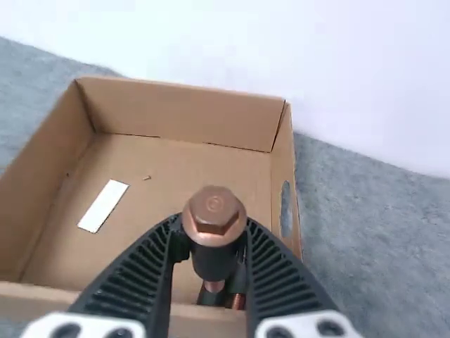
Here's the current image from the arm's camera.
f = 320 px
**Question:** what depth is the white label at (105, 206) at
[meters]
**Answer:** 0.270 m.

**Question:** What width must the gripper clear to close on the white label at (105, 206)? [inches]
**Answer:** 0.7 in.

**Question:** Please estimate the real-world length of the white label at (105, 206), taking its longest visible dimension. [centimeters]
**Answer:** 5.1 cm.

